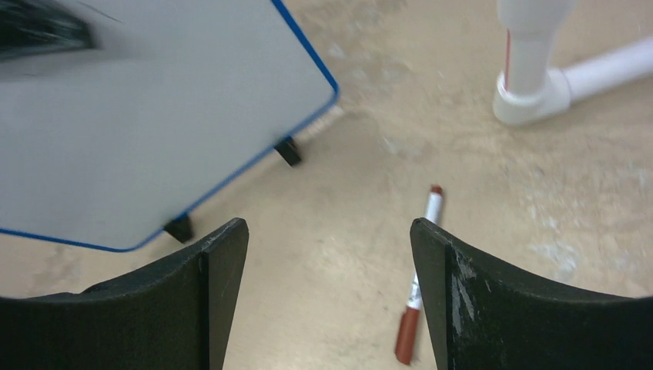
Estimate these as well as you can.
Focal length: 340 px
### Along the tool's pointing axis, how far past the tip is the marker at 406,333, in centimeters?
Roughly 1.3 cm.

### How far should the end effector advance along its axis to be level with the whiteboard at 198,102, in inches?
Approximately 6.5 in.

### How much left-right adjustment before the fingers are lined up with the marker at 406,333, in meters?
Best guess: 0.059 m right.

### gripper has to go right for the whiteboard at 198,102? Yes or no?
no

